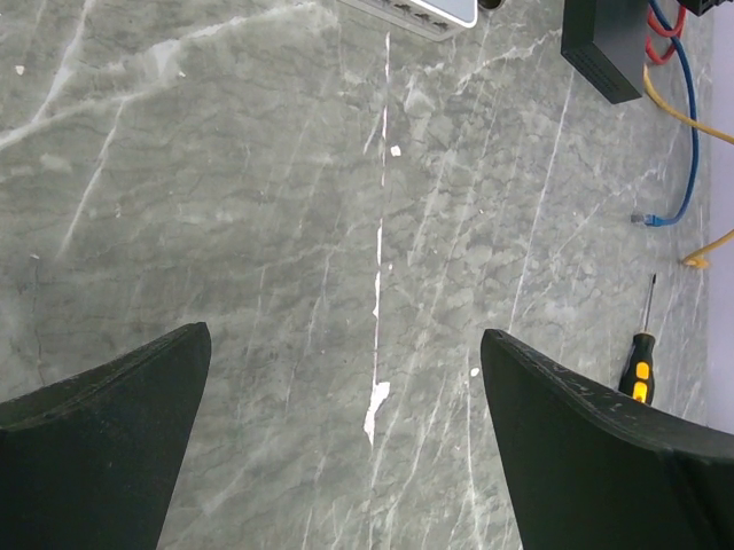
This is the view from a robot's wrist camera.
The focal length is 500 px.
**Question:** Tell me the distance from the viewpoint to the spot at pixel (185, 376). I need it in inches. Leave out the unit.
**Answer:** 5.1

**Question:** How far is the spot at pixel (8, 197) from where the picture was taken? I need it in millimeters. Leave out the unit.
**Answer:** 149

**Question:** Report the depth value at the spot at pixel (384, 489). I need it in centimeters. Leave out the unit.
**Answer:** 25.6

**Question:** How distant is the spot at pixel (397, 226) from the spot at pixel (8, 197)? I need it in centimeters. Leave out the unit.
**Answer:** 16.9

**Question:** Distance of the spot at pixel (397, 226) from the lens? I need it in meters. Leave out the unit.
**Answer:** 0.262

